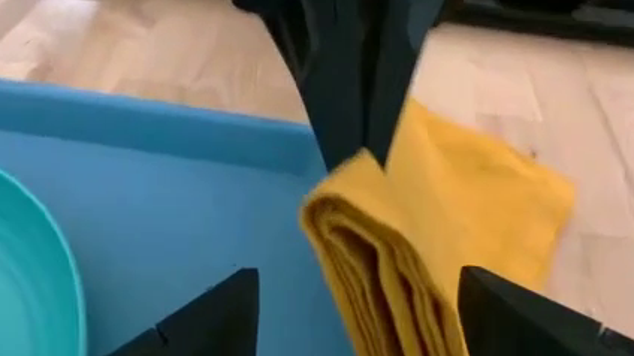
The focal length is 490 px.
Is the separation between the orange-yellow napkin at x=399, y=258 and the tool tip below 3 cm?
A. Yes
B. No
A. Yes
